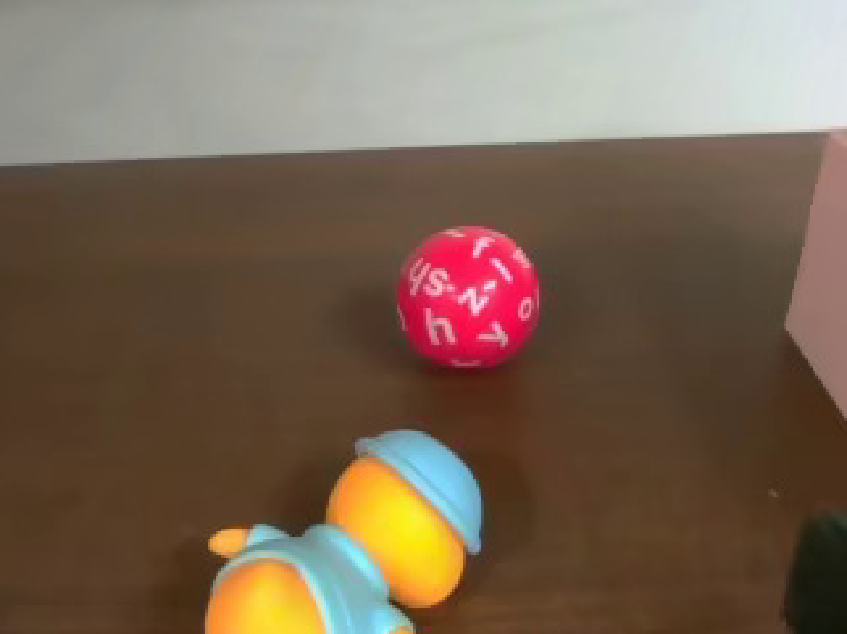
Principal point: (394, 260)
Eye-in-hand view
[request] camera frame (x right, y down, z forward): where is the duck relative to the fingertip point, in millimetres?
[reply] (-24, 67, 142)
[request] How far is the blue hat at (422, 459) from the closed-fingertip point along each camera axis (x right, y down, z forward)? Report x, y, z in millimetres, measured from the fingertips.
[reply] (11, 33, 191)
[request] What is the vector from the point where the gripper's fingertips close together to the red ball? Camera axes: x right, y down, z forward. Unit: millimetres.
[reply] (34, -22, 274)
